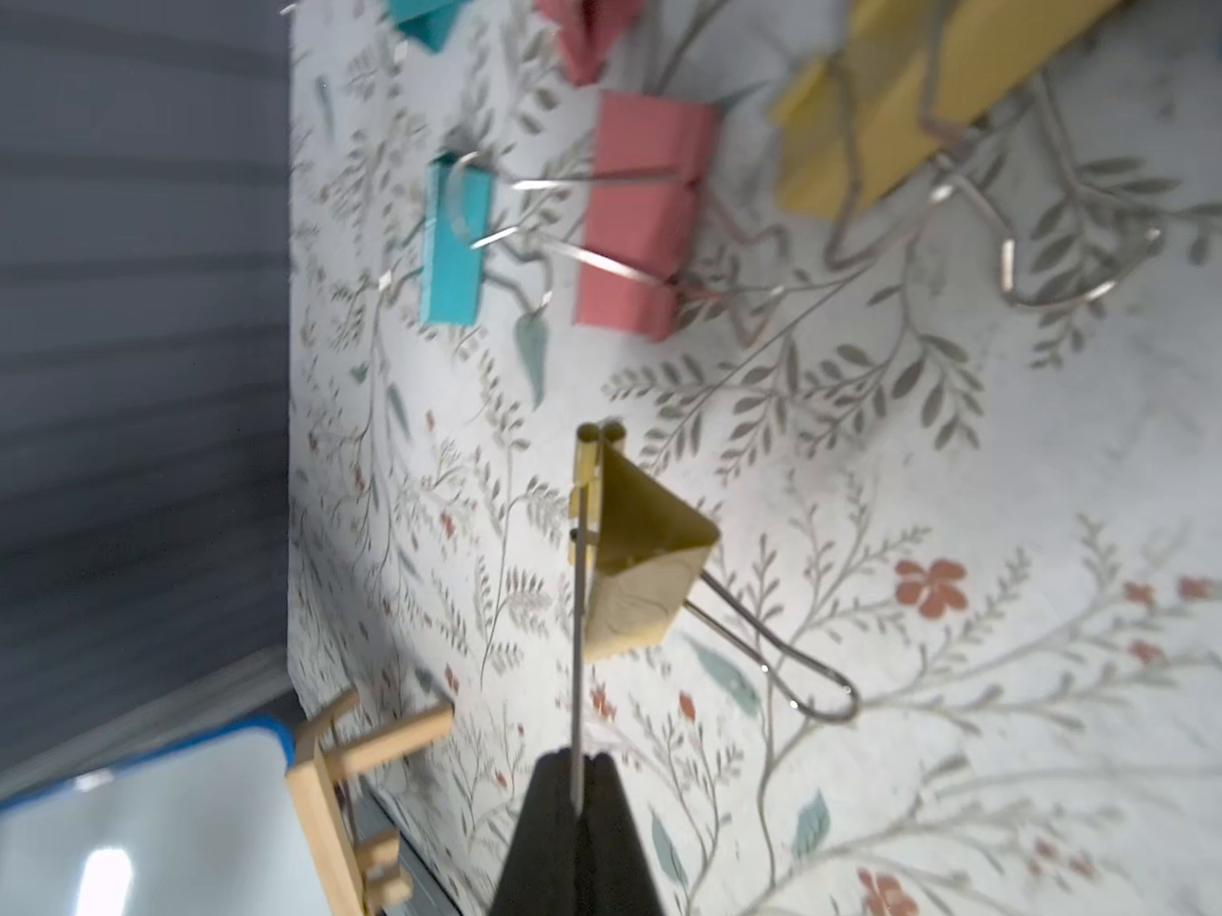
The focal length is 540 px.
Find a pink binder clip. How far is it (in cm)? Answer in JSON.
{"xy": [656, 135], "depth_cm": 12.2}
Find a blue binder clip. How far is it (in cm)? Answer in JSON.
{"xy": [430, 35], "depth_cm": 17.4}
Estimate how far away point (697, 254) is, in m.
0.14
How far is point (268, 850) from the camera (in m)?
0.29
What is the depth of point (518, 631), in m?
0.26
